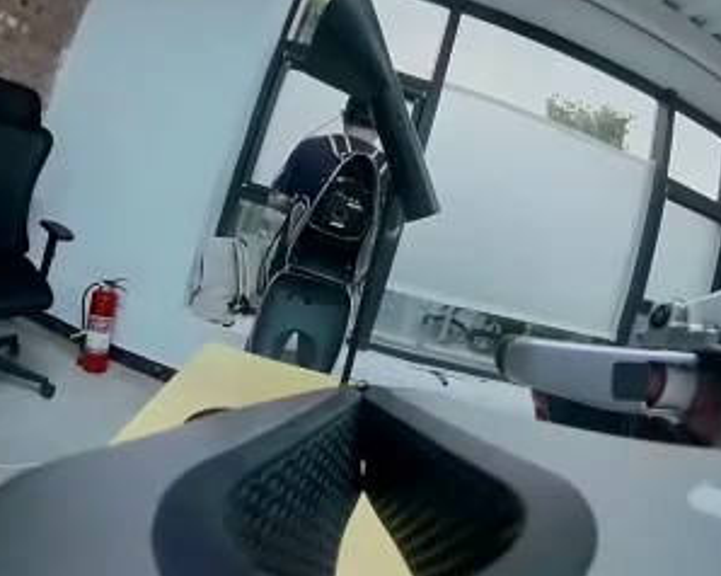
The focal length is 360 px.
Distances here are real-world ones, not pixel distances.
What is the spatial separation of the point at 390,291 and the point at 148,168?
148.3 cm

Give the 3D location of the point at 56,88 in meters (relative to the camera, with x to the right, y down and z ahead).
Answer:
(-1.728, -1.032, 1.482)

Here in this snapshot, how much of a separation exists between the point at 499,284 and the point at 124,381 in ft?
6.993

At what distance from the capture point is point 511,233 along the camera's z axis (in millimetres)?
2098

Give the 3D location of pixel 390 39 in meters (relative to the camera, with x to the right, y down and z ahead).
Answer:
(0.186, -1.458, 1.832)

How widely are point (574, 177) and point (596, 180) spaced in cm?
17.5

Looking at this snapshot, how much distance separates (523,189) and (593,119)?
0.749 metres

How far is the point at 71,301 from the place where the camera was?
171.3 centimetres

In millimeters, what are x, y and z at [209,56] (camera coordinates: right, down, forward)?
(-781, -1142, 1520)

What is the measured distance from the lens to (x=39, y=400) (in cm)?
125.5

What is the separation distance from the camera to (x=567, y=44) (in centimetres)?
186.1

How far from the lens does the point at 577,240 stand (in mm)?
2137

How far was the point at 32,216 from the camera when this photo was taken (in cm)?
160.9

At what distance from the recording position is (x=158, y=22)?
57.34 inches

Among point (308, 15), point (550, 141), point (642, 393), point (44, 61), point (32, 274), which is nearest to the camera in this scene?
point (642, 393)

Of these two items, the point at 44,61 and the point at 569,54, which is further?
the point at 569,54

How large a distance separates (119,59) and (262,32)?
81.0 centimetres

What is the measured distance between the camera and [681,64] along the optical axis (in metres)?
1.633

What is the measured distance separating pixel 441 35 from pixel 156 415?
227.0cm

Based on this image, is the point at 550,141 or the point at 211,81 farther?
the point at 550,141

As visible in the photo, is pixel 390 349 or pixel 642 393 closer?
pixel 642 393

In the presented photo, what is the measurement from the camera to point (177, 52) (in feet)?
4.923

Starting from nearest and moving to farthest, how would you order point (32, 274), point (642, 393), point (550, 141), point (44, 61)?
1. point (642, 393)
2. point (32, 274)
3. point (44, 61)
4. point (550, 141)
